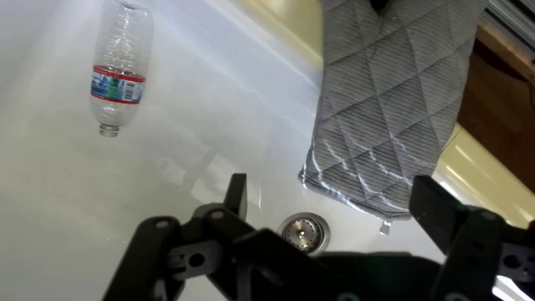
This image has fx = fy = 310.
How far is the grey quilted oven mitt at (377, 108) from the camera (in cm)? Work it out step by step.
True size ≈ 15.4 cm
Edge pixels: (318, 101), (456, 119)
Apparent size = √((456 - 318)² + (119 - 101)²) = 139 px
Depth = focal length × true size / apparent size = 310 × 15.4 / 139 = 34.3 cm
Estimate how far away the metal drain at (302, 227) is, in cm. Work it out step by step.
True size ≈ 10.0 cm
Edge pixels: (288, 217), (327, 245)
Apparent size = √((327 - 288)² + (245 - 217)²) = 48 px
Depth = focal length × true size / apparent size = 310 × 10.0 / 48 = 64.6 cm
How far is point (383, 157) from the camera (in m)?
0.326
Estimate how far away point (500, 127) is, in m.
1.261
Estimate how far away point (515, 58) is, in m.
0.442
